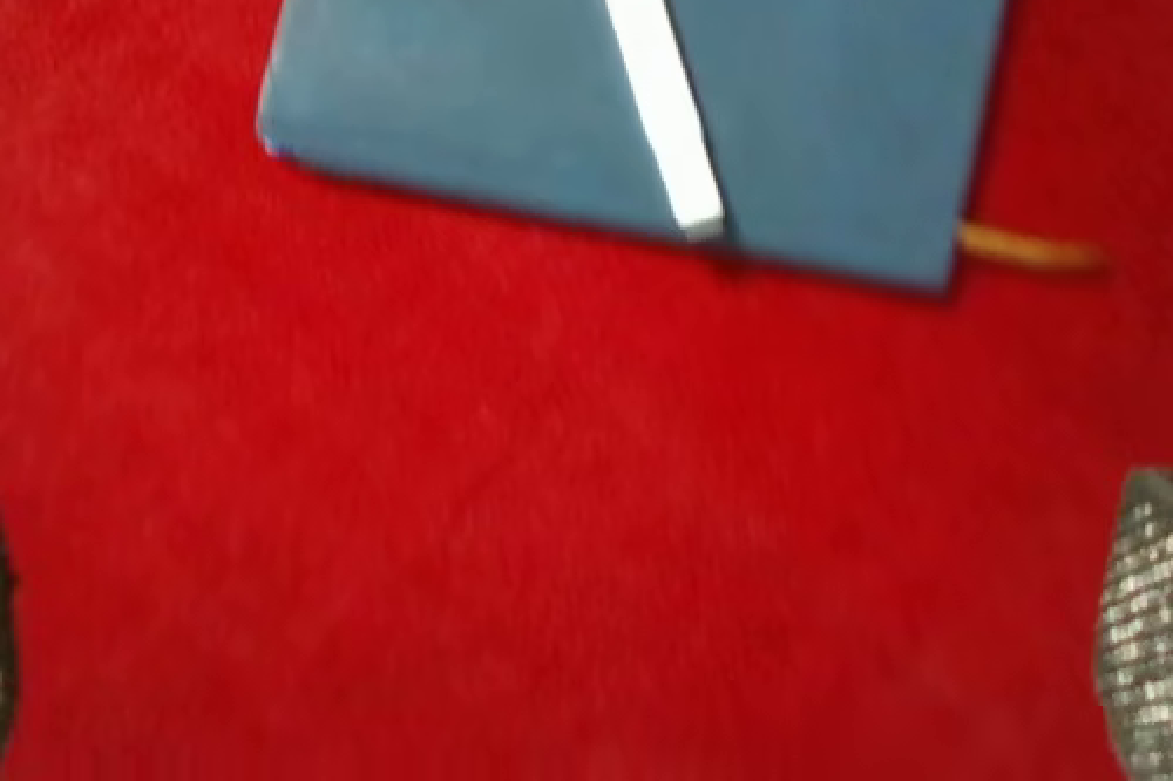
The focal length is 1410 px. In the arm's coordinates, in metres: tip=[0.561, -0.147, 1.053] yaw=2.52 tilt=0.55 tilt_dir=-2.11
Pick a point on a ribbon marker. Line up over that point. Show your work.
Ribbon marker: pixel (1031, 252)
Where the gripper would land: (561, 490)
Gap right in the picture ≈ 0.141 m
Gap up in the picture ≈ 0.071 m
Picture right, in the arm's axes = (cos(yaw), sin(yaw)) = (cos(2.52), sin(2.52)) = (-0.813, 0.582)
Picture up, in the arm's axes = (-sin(yaw), cos(yaw)) = (-0.582, -0.813)
Move = gap right * picture right + gap up * picture up = 0.141 * (-0.813, 0.582) + 0.071 * (-0.582, -0.813) = (-0.156, 0.024) m
Goal = tip + move = (0.561, -0.147) + (-0.156, 0.024) = (0.405, -0.123) m
Length of the move = sqrt((-0.156)^2 + 0.024^2) = 0.158 m
Lined up already (within 0.02 m)? 0.158 >= 0.02, so no
